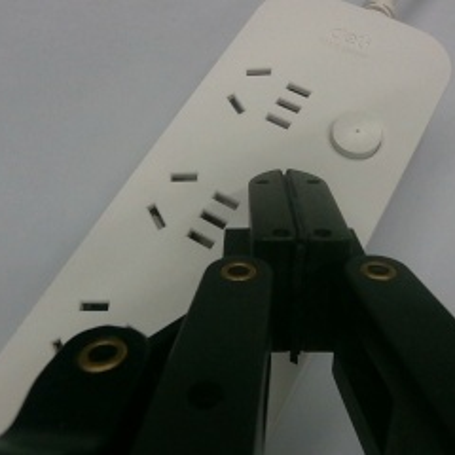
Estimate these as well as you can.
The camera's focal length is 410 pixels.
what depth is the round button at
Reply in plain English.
Seen from the camera, the round button lies at a depth of 117 mm.

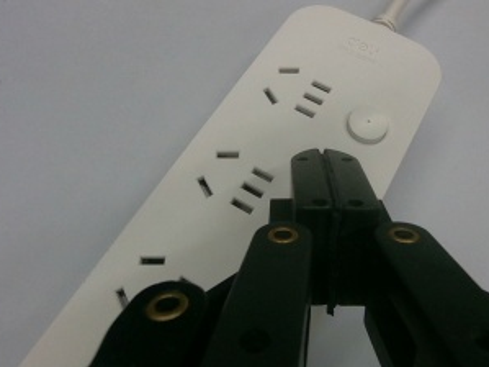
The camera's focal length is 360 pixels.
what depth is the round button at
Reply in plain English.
Seen from the camera, the round button lies at a depth of 126 mm.

